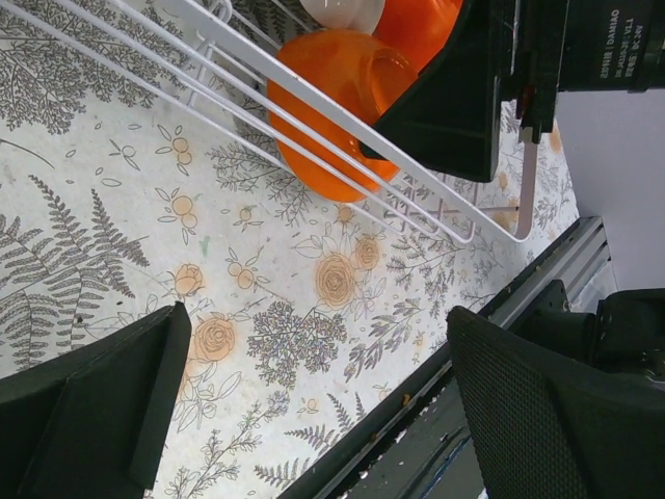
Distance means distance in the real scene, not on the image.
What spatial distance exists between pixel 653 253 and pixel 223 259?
0.707m

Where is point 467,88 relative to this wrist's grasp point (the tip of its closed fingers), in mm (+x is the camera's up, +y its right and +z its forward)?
(97, 70, 65)

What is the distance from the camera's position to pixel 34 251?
0.695 ft

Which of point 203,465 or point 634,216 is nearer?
point 203,465

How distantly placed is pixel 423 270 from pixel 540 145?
31.9 centimetres

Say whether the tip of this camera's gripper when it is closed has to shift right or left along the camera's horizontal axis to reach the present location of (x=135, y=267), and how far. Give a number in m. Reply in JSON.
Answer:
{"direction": "left", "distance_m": 0.103}

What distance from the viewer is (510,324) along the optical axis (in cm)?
49.1

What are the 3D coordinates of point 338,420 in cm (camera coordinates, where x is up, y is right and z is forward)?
(-12.6, 0.4, 32.8)

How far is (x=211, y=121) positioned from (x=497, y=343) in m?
0.234

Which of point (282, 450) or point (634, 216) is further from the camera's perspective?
point (634, 216)

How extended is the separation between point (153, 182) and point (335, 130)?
0.110 meters

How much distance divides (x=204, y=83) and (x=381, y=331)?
22.7 centimetres

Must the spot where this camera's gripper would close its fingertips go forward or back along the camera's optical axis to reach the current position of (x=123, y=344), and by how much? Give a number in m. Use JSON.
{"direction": "back", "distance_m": 0.046}

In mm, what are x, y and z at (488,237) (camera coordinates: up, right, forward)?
(13, 171, 495)

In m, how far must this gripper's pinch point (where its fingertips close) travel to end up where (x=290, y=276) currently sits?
0.164

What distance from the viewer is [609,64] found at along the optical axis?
0.210 metres

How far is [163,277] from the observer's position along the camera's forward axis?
0.253 metres

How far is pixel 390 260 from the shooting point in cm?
38.3

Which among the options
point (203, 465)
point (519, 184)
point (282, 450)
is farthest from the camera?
point (519, 184)

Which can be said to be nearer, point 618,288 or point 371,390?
point 371,390

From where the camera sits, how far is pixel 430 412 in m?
0.397

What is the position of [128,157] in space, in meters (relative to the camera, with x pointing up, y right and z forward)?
(0.051, -0.114, 0.245)

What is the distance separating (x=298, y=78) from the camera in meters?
0.180

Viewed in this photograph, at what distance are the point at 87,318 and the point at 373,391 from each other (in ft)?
0.719

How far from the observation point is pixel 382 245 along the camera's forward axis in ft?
1.240

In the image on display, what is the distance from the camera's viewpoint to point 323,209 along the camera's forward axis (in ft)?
1.108

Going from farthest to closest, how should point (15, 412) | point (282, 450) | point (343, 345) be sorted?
point (343, 345) > point (282, 450) > point (15, 412)
